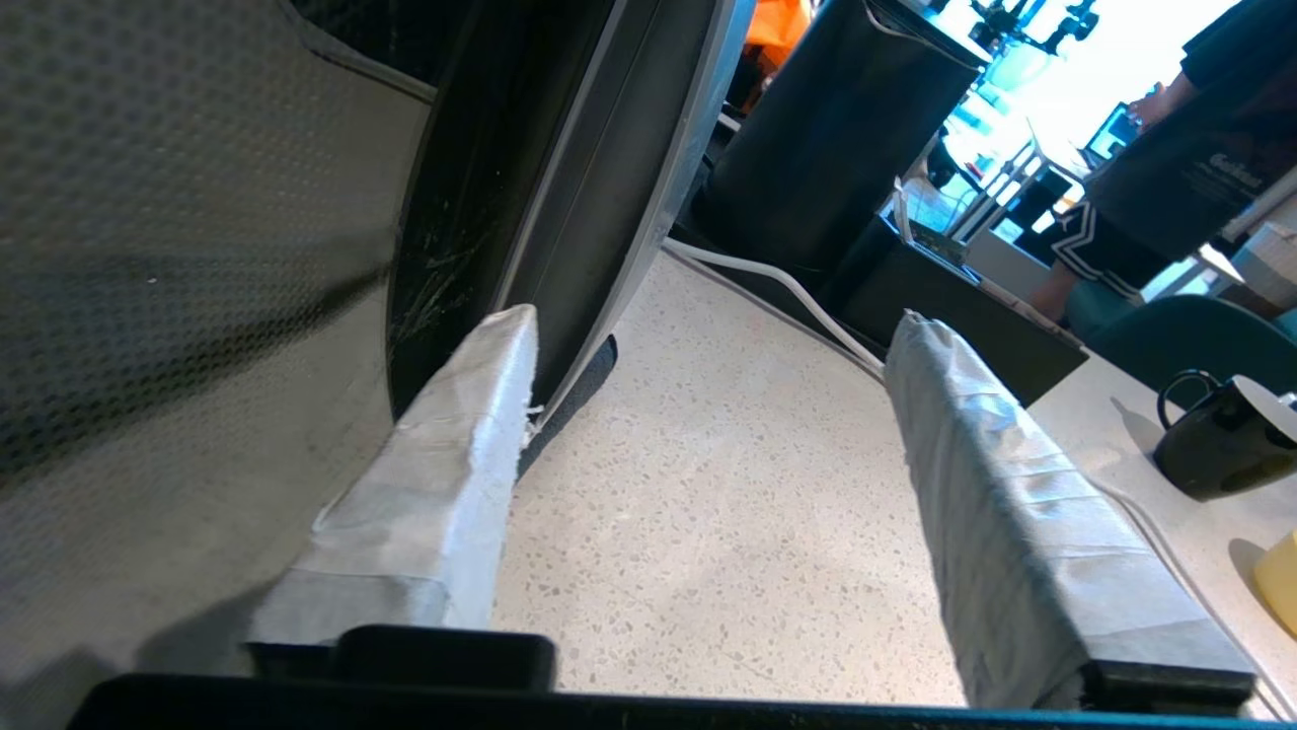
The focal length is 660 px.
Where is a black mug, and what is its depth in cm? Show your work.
Position in the image: (1226, 437)
Opposite edges: (1223, 383), (1223, 497)
Size in the image = 497 - 383 = 114 px
Actual size ~ 10.3 cm
Distance = focal length * actual size / size in the image = 660 * 10.3 / 114 = 59.6 cm
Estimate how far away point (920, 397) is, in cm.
11.9
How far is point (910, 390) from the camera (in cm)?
12.5
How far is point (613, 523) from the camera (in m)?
0.315
